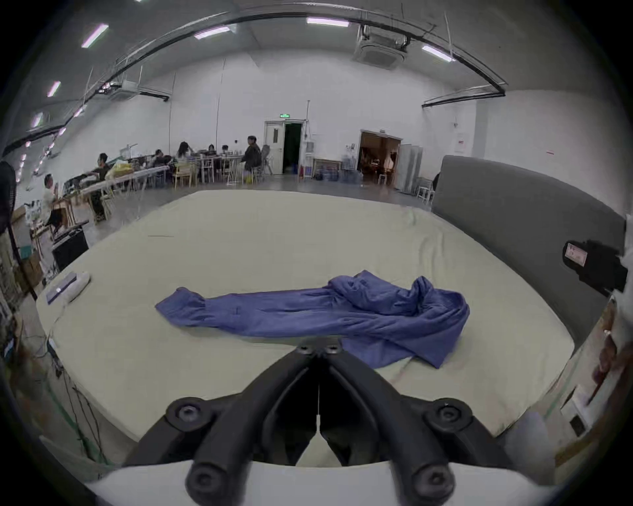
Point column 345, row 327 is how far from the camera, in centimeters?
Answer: Seen from the camera, point column 345, row 327 lies at a depth of 29.5 cm.
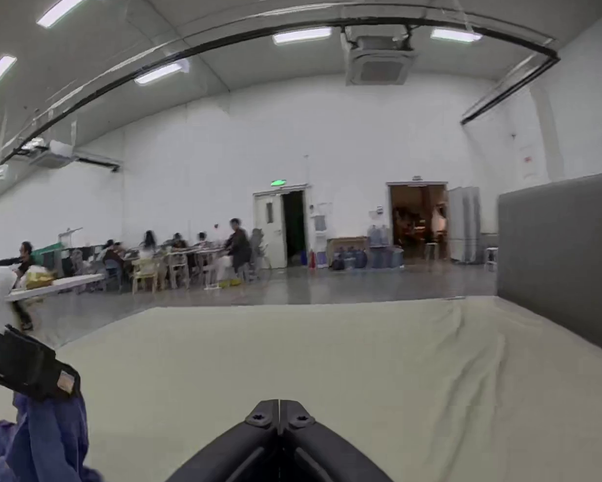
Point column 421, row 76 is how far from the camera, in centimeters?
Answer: Seen from the camera, point column 421, row 76 lies at a depth of 660.8 cm.
